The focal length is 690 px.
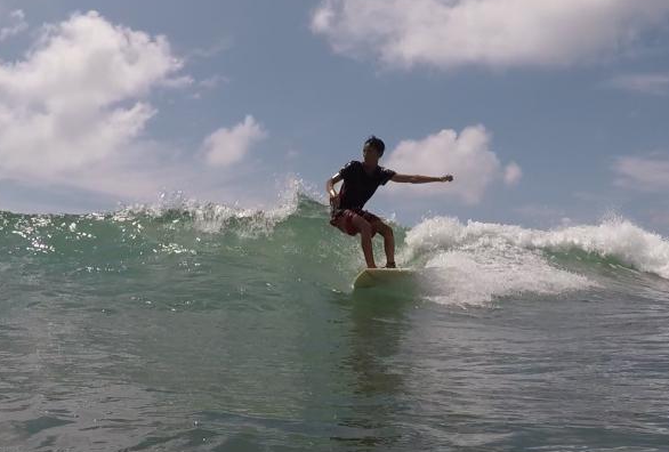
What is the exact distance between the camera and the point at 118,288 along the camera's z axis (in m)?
8.92

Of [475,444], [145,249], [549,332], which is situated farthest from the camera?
[145,249]

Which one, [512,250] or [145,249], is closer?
[145,249]

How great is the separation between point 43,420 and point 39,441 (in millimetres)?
338

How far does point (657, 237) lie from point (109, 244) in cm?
1326

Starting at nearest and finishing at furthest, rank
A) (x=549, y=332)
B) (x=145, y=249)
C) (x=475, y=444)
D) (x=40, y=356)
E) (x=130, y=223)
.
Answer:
(x=475, y=444) < (x=40, y=356) < (x=549, y=332) < (x=145, y=249) < (x=130, y=223)

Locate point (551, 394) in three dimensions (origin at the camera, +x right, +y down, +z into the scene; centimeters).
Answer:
(140, 108, 435)

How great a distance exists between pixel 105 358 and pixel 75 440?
2014 millimetres

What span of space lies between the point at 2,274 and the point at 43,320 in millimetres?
3030

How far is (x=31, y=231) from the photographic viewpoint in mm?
12649

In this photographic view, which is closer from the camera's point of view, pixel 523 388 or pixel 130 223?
pixel 523 388

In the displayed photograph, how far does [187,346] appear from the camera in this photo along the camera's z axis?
6015 mm

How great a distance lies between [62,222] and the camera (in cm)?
1366

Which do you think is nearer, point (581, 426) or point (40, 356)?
point (581, 426)

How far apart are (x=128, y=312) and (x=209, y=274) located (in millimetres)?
2455

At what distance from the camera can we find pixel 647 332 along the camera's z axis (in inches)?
282

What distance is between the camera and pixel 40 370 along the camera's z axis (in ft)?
15.8

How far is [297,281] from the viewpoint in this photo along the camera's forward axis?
400 inches

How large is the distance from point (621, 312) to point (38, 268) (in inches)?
322

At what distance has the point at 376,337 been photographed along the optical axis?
22.2 ft

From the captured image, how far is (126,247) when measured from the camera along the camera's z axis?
11679 millimetres

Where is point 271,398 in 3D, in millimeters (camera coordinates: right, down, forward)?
(-397, 1087, 4305)

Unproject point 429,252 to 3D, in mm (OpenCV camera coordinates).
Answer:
(1907, 539, 13697)
